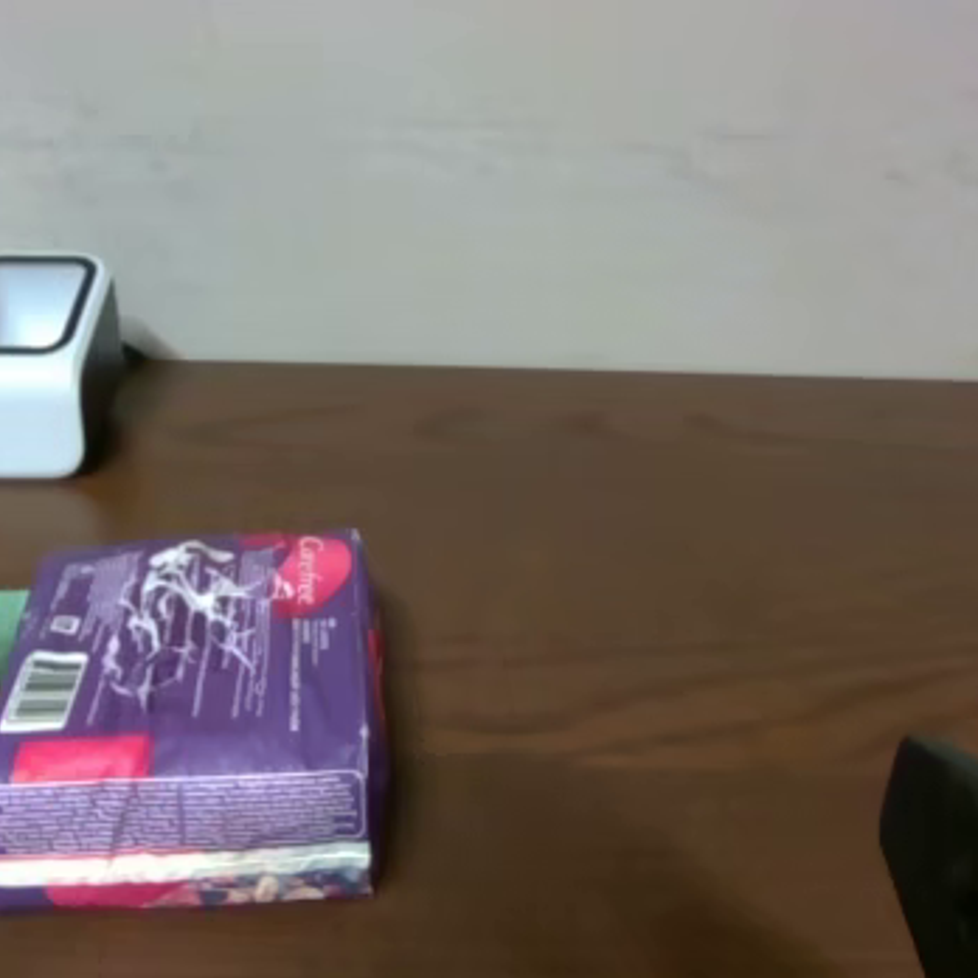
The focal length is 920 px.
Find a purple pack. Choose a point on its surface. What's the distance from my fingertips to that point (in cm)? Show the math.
Where the fingertips would meet: at (403, 837), depth ~ 9.5 cm
Purple pack: at (172, 782), depth ~ 24.3 cm
Ahead = object depth - fingertip depth = 24.3 - 9.5 = 14.8 cm
Right of the fingertips ~ -6.2 cm
Down from the fingertips ~ 4.0 cm
Straight-line distance = sqrt(ahead**2 + right**2 + down**2) = sqrt(14.8**2 + (-6.2)**2 + 4.0**2) = 16.5 cm
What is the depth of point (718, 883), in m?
0.28
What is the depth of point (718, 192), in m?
0.54
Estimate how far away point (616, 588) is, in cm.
40.1
